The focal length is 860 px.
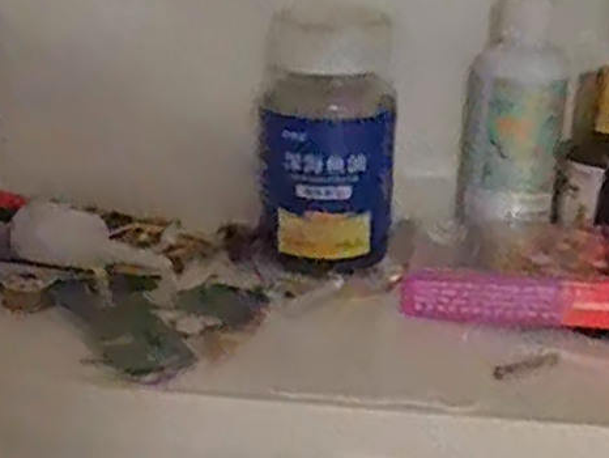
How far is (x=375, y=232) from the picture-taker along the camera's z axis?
386 millimetres

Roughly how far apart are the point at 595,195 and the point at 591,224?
13mm

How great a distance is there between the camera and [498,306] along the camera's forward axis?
13.31 inches

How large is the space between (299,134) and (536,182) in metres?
0.113

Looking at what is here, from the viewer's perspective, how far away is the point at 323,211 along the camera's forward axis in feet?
1.225

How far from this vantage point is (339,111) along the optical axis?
1.189 feet

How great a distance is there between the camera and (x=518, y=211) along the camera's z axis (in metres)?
0.394

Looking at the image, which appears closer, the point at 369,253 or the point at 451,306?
the point at 451,306

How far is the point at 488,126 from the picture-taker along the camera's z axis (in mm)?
387

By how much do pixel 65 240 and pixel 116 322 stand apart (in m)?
0.087

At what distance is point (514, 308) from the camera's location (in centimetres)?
33.8

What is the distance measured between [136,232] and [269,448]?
0.643ft

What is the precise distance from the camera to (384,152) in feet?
1.221

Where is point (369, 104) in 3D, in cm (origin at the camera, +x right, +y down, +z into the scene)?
(2.7, -5.3, 36.9)

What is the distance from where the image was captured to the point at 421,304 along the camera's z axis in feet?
1.124

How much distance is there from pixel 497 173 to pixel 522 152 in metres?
0.014

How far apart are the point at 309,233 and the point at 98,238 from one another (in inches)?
3.99

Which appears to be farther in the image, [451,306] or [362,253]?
[362,253]

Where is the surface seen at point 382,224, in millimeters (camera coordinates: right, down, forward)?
(35, -2, 388)

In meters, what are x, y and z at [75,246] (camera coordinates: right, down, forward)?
(-0.106, 0.008, 0.395)
